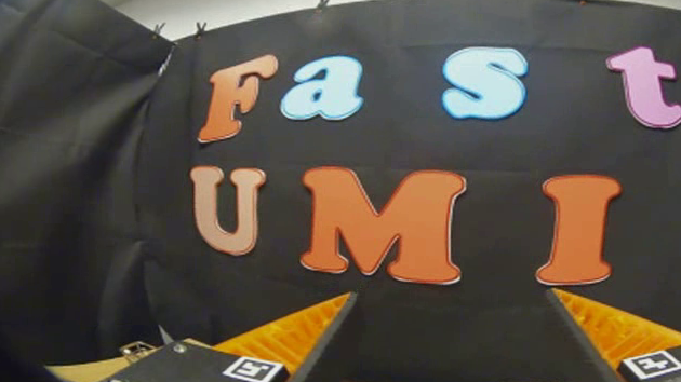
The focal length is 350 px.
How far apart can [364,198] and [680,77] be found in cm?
88.3

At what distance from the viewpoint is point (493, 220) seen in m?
0.661

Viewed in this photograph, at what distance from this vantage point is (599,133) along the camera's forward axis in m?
0.604

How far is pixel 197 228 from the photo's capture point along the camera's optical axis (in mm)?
986

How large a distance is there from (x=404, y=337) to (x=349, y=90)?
67.4 centimetres

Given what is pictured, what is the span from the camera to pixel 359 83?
2.784 ft

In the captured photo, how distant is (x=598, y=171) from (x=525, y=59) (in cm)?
35.3

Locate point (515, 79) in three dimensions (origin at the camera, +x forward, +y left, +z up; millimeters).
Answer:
(700, -386, 299)

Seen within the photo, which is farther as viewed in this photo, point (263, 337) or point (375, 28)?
point (375, 28)

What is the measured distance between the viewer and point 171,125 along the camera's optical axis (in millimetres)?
1120

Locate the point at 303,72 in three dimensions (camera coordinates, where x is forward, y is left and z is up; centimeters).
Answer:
(92.8, 11.9, 36.4)

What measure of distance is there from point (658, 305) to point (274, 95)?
3.719 feet

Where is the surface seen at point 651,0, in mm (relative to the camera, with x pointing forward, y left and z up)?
(1377, -2010, 1573)

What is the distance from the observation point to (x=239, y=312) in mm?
873

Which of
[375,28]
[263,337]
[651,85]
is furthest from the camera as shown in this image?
[375,28]

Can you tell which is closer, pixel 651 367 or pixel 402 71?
pixel 651 367

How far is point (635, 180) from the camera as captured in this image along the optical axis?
555mm

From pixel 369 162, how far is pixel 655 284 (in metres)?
0.715

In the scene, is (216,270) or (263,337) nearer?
(263,337)

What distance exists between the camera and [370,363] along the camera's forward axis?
70.9 cm

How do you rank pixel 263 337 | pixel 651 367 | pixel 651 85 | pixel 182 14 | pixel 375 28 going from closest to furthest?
1. pixel 651 367
2. pixel 263 337
3. pixel 651 85
4. pixel 375 28
5. pixel 182 14

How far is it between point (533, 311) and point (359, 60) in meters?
0.799

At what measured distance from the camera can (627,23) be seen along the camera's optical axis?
61.7 centimetres
